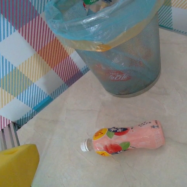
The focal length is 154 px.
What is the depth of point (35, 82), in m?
0.594
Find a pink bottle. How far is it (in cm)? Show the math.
Position in the image: (126, 140)
Edge pixels: (80, 145), (163, 133)
Size in pixels = √((163 - 80)² + (145 - 133)²) = 84 px
Actual size ≈ 20.4 cm
Depth = focal length · actual size / size in pixels = 154 · 20.4 / 84 = 37.4 cm
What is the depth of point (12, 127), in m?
0.600
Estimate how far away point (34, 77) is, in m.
0.584
